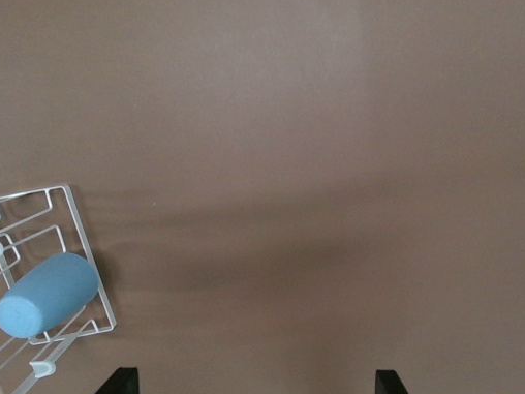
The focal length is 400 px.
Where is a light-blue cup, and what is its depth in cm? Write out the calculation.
Location: (61, 284)
Edge pixels: (3, 329), (89, 264)
Apparent size = √((89 - 3)² + (329 - 264)²) = 108 px
Physical size ≈ 13.5 cm
Depth = focal length · physical size / apparent size = 400 · 13.5 / 108 = 50.0 cm
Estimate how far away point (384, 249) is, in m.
0.592
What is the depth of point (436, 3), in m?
0.501
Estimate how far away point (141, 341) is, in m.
0.629
